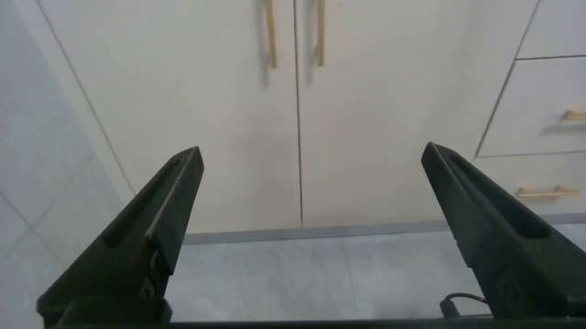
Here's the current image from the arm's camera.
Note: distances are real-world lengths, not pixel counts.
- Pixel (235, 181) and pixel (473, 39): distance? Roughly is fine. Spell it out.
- fifty-five centimetres
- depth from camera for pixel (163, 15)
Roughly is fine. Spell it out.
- forty-eight centimetres
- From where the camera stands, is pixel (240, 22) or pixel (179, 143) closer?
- pixel (240, 22)
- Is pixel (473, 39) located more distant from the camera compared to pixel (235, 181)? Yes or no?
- no
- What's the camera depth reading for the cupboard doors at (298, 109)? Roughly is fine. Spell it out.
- fifty-nine centimetres
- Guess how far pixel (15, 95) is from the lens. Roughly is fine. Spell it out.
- forty-six centimetres
